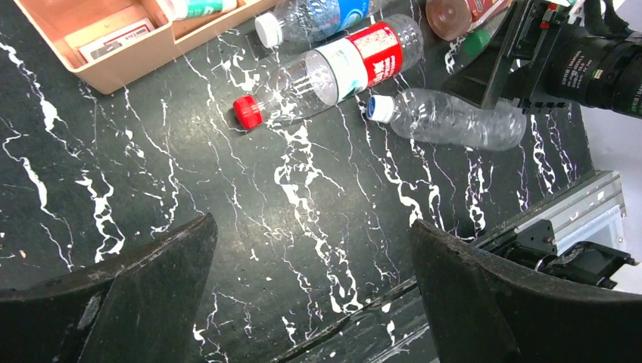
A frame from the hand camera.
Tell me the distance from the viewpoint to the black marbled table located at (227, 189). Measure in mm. ~365 mm
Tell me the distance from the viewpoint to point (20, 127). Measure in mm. ~298 mm
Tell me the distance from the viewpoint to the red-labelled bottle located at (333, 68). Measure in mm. ~332 mm
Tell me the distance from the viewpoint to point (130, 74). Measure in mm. ~306 mm
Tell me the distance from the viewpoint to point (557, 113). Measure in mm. ~538 mm
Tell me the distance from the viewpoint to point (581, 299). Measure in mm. ~54 mm
